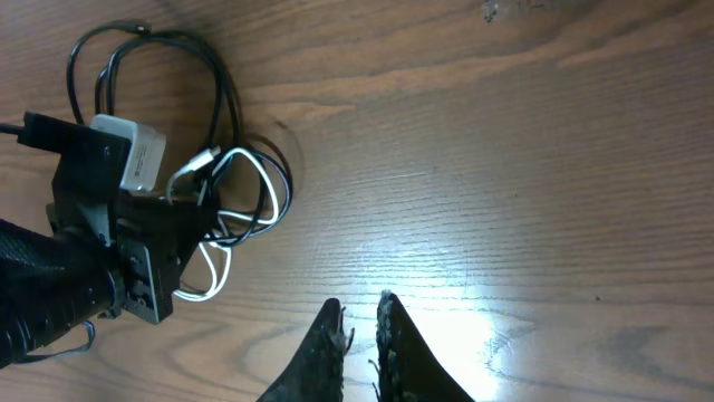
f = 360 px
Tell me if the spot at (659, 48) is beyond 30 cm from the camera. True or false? false
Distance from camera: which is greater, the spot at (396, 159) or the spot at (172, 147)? the spot at (172, 147)
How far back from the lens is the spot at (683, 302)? 23.2 cm
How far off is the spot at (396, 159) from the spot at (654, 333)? 21.0 cm
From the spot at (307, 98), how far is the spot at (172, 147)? 14.5 cm
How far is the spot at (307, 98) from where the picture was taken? 28.3 cm
